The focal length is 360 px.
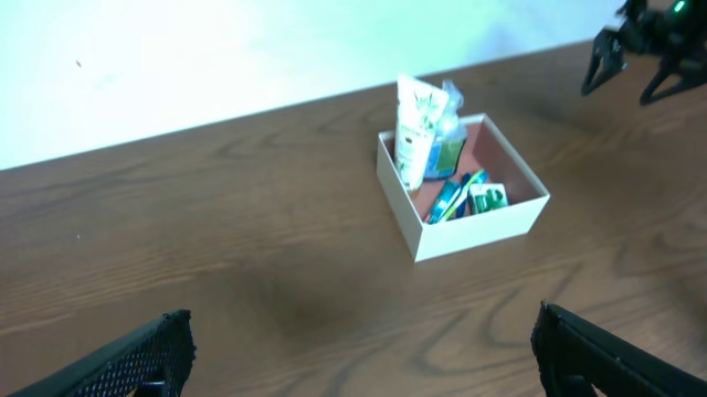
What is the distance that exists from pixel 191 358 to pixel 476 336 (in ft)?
1.445

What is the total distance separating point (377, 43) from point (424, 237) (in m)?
0.456

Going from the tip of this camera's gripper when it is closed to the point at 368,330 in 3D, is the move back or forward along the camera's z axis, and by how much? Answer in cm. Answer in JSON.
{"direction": "forward", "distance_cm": 37.4}

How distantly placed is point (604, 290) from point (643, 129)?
1.360 ft

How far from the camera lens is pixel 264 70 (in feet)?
2.279

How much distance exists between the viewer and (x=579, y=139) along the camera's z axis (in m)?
0.699

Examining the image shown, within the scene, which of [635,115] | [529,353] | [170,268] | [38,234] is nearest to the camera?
[529,353]

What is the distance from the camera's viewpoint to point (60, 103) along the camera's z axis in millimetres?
610

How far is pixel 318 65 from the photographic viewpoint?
728 millimetres

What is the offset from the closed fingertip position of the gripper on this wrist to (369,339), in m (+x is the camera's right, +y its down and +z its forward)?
(0.018, 0.147, 0.367)

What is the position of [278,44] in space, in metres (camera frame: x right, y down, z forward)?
(-0.145, -0.289, 0.667)

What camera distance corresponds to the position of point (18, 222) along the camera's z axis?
1.918 ft

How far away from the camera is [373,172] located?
0.647m

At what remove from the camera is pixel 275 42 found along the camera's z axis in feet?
2.169

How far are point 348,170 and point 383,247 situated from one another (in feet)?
0.564

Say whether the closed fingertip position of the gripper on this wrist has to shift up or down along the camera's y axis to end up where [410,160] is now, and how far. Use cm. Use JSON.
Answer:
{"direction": "up", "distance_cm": 9.1}

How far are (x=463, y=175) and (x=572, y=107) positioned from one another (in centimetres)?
33.9

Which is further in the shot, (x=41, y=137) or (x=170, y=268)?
(x=41, y=137)

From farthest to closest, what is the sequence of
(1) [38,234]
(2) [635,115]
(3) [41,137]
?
(2) [635,115]
(3) [41,137]
(1) [38,234]

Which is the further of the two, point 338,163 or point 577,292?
point 338,163

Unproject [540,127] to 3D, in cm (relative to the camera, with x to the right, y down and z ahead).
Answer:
(37.3, -14.6, 72.2)

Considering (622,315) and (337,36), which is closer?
(622,315)

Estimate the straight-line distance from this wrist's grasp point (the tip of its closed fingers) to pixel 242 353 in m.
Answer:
0.417

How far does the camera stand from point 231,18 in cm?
60.5

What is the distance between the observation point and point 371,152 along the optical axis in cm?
68.0

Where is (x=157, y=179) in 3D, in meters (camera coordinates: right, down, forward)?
(-0.358, -0.036, 0.642)

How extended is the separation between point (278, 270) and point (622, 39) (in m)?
0.563
